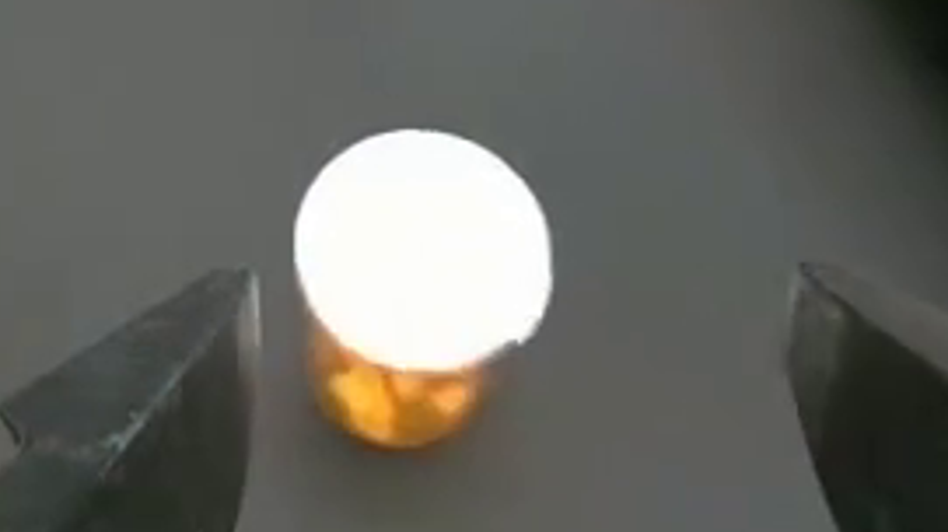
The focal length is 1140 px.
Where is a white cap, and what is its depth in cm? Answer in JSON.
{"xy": [425, 250], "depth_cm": 20.5}
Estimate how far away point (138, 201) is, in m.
0.278
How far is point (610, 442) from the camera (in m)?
0.256
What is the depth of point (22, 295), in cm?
26.3
